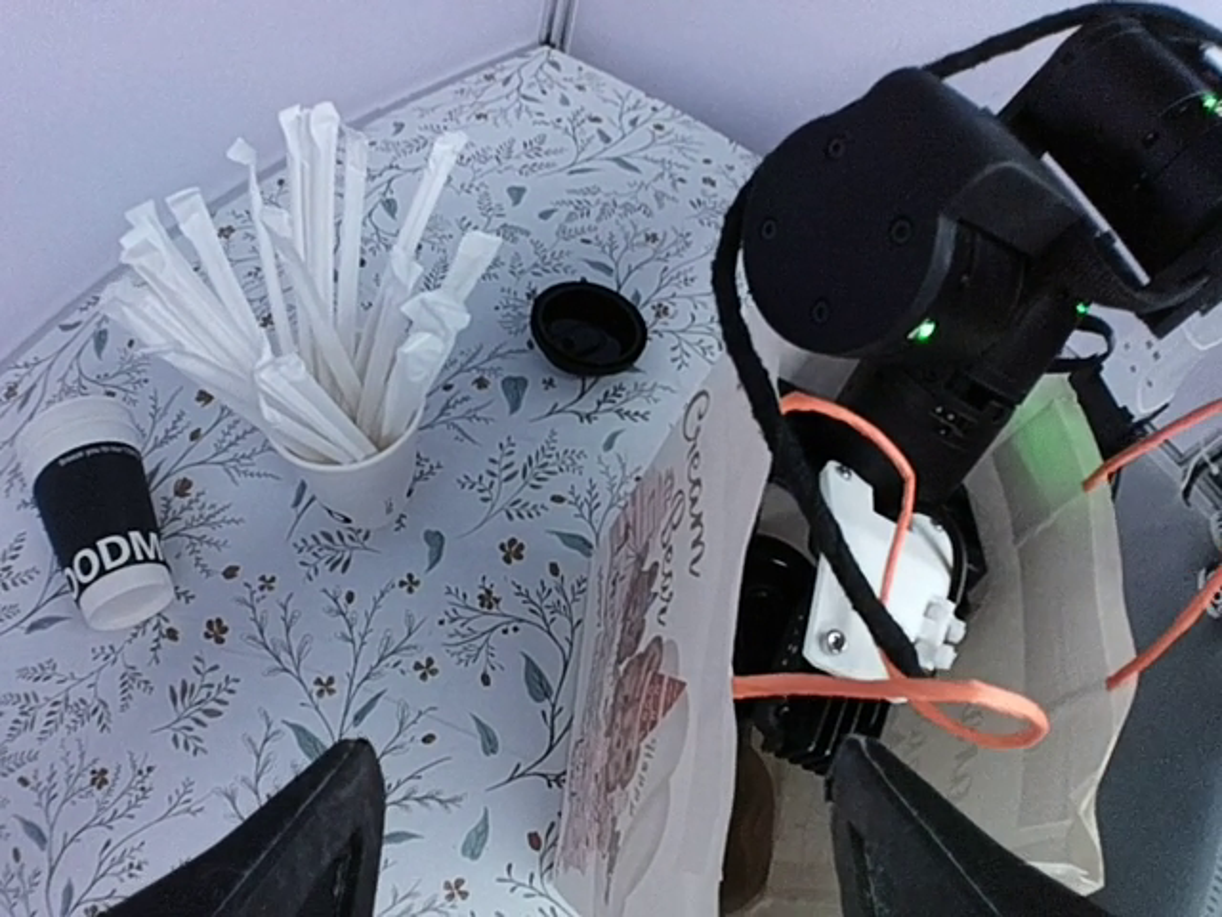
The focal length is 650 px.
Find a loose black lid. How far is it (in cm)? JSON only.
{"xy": [589, 331], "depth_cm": 50.3}
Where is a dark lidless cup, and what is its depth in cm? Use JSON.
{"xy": [96, 545], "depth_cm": 28.5}
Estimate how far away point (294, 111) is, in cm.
23.0
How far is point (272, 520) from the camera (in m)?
0.383
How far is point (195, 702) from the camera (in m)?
0.318
